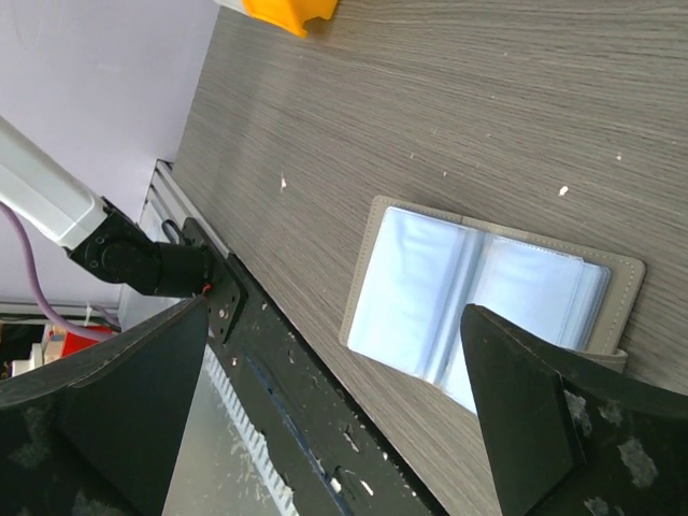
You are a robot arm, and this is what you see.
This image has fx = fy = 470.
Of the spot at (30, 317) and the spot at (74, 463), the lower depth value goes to the spot at (74, 463).
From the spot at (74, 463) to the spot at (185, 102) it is 742 millimeters.
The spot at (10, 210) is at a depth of 418 millimeters.
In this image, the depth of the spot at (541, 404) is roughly 91 millimeters.
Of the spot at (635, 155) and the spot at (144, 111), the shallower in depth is the spot at (635, 155).
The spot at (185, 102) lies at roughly 732 millimeters from the camera.
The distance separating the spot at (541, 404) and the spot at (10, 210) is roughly 480 millimeters.
